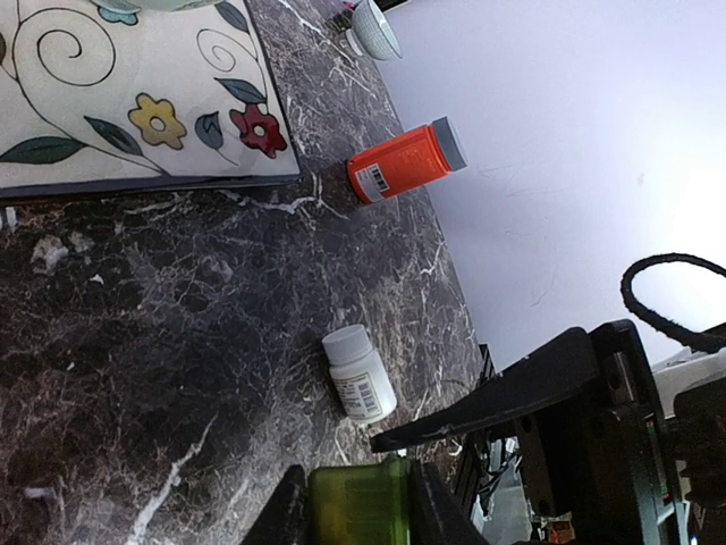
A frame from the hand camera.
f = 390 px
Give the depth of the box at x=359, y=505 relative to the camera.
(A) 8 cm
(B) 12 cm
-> A
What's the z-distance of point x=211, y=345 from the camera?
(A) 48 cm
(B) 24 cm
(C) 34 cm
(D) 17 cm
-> D
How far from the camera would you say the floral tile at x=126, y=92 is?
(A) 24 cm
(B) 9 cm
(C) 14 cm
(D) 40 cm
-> C
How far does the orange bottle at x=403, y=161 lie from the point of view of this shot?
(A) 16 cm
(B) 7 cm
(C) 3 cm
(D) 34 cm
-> D
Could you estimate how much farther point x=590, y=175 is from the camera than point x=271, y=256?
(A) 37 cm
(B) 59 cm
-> A
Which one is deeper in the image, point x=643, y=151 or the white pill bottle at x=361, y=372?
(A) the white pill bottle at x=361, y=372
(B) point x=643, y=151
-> B
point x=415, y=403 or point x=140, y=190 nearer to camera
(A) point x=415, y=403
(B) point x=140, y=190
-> B
